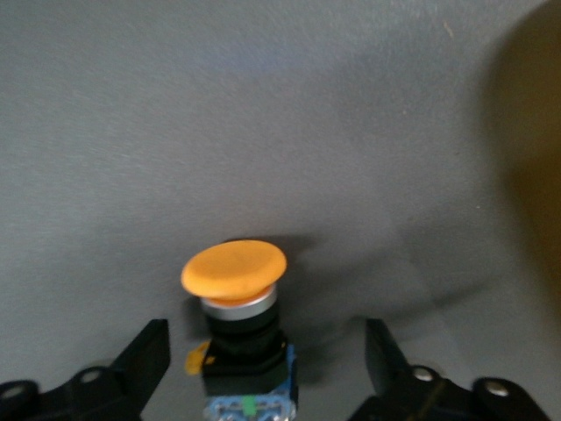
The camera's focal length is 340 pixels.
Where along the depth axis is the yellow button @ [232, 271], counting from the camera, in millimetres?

I'd estimate 121 mm.

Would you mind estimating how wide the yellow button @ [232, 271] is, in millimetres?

Best guess: 38 mm.

